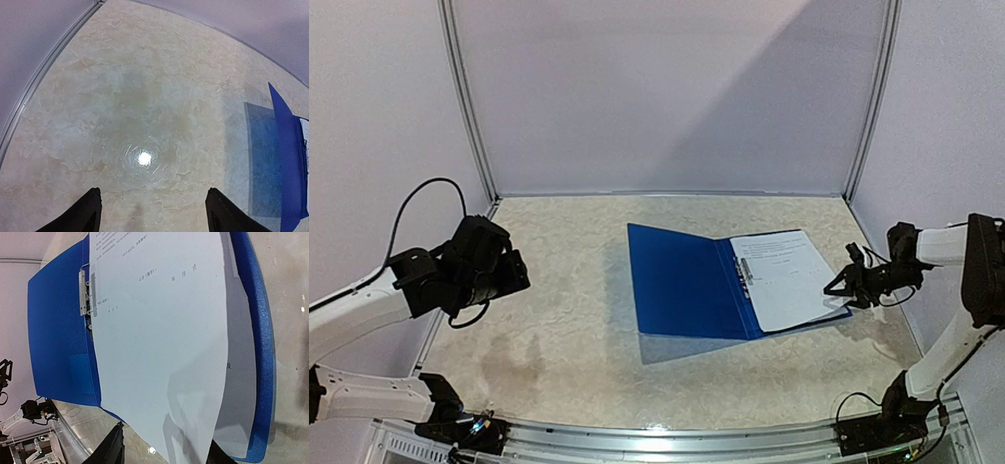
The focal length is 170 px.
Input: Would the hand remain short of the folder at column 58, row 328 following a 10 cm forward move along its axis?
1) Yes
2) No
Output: 1
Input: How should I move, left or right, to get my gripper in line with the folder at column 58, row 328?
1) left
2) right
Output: 1
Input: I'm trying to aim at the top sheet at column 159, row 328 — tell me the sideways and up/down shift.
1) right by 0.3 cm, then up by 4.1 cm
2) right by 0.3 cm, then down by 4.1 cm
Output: 1
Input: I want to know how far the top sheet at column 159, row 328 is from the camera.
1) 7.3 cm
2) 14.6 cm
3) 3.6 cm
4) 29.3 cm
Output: 2
